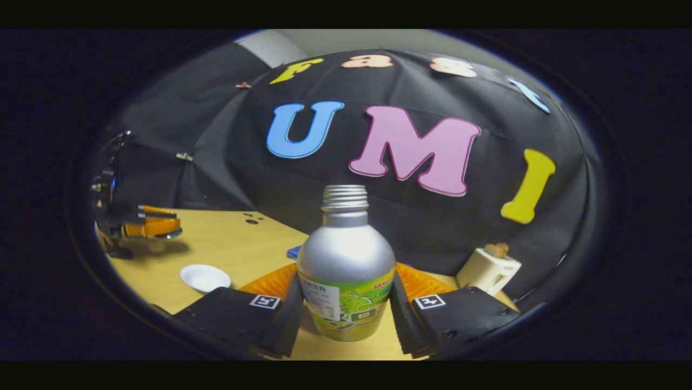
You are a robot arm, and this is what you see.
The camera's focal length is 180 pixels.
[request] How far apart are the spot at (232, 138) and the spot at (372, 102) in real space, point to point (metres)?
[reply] 0.643 metres.
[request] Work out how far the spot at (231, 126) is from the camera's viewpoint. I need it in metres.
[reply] 0.616 metres.
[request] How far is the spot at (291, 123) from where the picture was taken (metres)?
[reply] 0.572 metres.
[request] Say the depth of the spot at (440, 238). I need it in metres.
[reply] 0.445 metres.
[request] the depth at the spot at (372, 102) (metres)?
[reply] 0.482 metres.
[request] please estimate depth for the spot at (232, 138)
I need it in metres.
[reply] 0.625 metres.
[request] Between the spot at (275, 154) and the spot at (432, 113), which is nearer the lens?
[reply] The spot at (432, 113).
